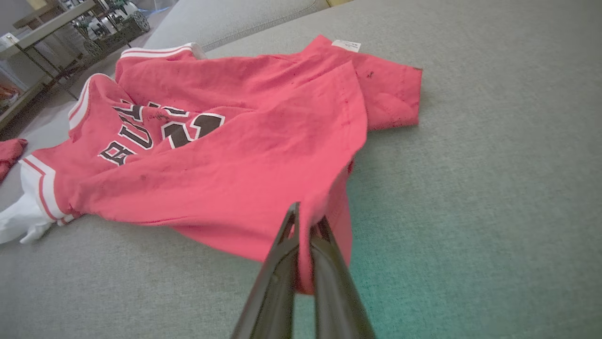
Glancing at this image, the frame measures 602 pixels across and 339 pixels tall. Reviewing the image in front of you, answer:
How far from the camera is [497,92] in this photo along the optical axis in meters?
0.174

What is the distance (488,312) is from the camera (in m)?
0.121

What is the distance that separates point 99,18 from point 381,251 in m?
3.350

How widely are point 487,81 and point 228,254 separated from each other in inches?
9.55

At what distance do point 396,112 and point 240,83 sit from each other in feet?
0.491

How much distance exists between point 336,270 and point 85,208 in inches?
9.12

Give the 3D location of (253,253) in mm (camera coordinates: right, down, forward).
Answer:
(-28, 38, 135)

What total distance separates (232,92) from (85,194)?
0.155 meters

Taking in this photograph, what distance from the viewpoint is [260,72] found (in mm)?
228

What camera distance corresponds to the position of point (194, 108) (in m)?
0.228

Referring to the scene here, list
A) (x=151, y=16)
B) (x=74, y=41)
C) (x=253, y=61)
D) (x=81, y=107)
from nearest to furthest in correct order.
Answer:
1. (x=253, y=61)
2. (x=81, y=107)
3. (x=74, y=41)
4. (x=151, y=16)

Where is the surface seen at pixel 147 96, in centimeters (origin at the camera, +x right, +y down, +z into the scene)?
(-16.3, -9.8, 24.3)

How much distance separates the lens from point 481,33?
219 mm

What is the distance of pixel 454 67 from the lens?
0.199 meters

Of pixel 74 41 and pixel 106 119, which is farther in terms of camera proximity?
pixel 74 41

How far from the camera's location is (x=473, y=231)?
13.6 cm

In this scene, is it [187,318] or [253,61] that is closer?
[187,318]

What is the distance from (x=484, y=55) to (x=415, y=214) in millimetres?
169

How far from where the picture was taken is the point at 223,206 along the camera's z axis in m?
0.150

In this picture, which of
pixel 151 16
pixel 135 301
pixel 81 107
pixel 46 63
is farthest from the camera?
pixel 151 16

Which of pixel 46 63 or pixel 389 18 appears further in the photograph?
pixel 46 63

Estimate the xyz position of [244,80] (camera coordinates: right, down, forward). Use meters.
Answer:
(-0.057, -0.106, 0.228)

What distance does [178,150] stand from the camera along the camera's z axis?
0.591 feet
